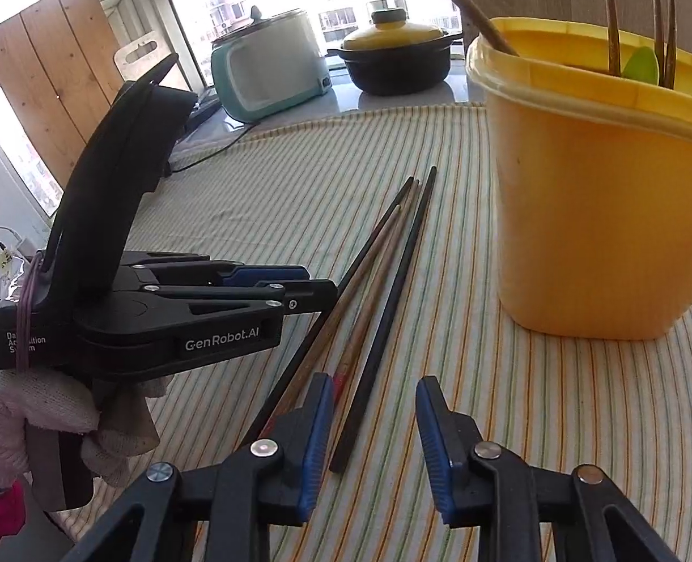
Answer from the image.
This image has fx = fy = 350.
depth of the point at (x=516, y=18)
Give it in cm.
Answer:
12.3
For the log: distance between the point at (x=162, y=220) and the point at (x=516, y=18), in cm?
Answer:
38.5
Say which is nearer to the lens: the point at (x=329, y=285) or the point at (x=382, y=395).
Answer:
point at (x=382, y=395)
